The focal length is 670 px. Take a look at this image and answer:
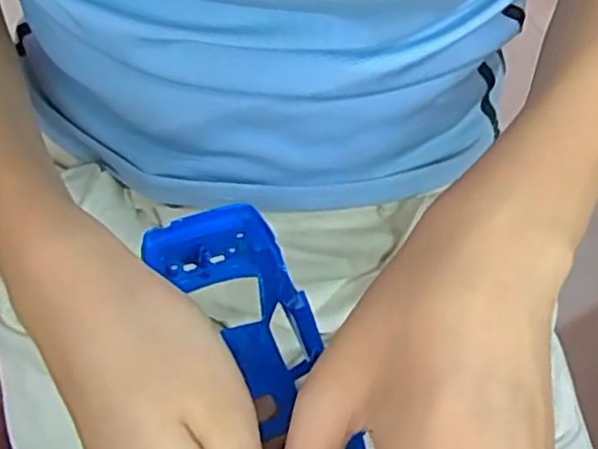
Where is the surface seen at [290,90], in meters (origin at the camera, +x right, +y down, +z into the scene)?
(-0.005, -0.062, 0.320)

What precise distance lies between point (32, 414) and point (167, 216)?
148 mm

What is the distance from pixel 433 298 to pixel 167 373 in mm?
76

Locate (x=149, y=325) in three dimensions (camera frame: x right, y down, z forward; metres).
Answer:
(-0.043, 0.029, 0.187)

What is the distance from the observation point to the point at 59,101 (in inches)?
13.65

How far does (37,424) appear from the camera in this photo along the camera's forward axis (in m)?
0.376

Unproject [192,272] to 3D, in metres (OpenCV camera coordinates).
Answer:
(-0.042, 0.019, 0.261)

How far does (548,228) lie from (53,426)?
0.293 m

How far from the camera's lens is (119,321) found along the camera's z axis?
0.186 m

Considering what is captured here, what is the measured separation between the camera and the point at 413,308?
0.183 m

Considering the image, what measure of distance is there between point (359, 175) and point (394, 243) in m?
0.043

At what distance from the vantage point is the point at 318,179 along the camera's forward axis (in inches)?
13.64

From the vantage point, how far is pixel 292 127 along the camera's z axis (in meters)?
0.330

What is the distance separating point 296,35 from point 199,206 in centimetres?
10.7

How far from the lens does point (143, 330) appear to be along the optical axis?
18.6 centimetres

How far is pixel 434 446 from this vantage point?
6.49 inches

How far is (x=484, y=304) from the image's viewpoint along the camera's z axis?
184 millimetres
